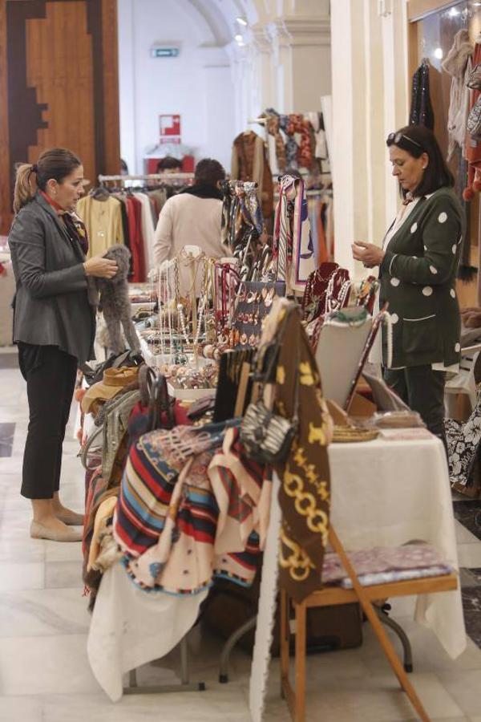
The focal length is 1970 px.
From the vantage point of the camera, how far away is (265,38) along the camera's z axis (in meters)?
23.7

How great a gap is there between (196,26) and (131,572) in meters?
30.7

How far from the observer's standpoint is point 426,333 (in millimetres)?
7630

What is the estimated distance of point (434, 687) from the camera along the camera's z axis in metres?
5.90

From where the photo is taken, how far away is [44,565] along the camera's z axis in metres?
7.95

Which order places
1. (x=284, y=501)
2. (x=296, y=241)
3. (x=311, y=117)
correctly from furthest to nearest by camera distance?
(x=311, y=117), (x=296, y=241), (x=284, y=501)

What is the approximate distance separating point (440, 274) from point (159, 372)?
118cm

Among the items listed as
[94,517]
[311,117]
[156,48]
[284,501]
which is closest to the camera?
[284,501]

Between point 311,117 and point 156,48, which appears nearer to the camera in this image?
point 311,117

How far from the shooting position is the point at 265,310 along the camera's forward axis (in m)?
7.14

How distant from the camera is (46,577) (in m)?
7.71

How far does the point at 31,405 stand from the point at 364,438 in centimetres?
275

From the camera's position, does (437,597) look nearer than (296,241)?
Yes

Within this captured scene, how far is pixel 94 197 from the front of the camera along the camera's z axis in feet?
58.1

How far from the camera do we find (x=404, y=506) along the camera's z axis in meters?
5.65

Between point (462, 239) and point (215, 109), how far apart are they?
1115 inches

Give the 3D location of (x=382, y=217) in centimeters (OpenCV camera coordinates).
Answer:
(89, -89, 1230)

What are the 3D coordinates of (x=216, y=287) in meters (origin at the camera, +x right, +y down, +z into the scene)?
(-0.10, -0.30, 8.15)

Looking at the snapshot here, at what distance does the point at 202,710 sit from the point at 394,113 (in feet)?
21.4

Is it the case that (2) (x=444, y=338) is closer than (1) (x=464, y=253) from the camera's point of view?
Yes

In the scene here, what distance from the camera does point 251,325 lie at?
727cm

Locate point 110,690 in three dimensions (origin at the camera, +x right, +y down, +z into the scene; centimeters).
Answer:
(-38, 96, 576)

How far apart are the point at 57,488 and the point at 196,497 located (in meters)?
2.99
